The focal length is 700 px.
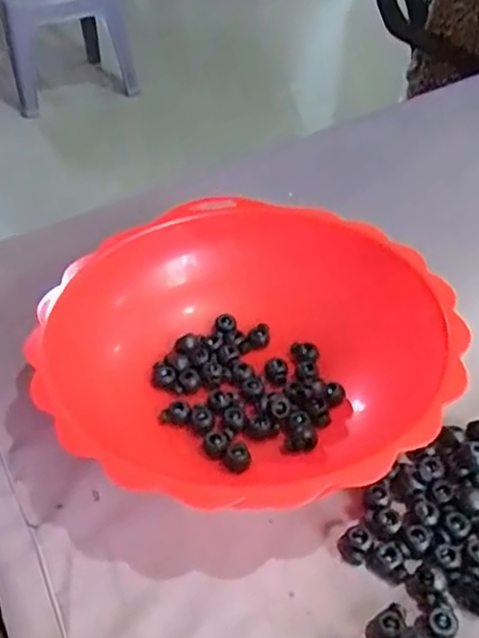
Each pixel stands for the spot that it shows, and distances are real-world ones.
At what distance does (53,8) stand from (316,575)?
7.006 ft

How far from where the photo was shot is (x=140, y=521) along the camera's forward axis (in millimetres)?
398

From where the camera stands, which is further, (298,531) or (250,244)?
(250,244)

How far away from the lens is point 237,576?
377mm

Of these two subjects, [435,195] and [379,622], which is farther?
[435,195]

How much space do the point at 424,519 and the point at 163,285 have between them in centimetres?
21.6

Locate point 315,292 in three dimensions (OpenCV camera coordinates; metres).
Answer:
(0.052, -0.019, 0.491)

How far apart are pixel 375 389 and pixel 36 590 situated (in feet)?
0.709

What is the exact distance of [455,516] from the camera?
388 mm

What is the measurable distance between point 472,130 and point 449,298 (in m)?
0.467

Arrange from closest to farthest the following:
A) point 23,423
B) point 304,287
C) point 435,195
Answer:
point 23,423 → point 304,287 → point 435,195

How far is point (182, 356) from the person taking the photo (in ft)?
1.558

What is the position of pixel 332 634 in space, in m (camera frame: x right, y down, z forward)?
(0.044, 0.150, 0.351)

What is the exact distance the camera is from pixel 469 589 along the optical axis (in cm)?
35.6

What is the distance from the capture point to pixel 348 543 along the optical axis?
38.3 cm

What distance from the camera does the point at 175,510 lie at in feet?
1.325

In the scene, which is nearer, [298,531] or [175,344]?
[298,531]

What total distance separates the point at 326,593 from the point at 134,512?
0.369ft

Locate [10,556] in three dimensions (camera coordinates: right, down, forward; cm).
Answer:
(-12.2, 12.6, 38.0)

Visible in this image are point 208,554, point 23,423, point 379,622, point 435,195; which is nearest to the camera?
point 379,622

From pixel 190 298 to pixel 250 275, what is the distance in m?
0.046

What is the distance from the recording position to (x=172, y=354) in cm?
47.6

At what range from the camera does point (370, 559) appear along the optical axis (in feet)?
1.226
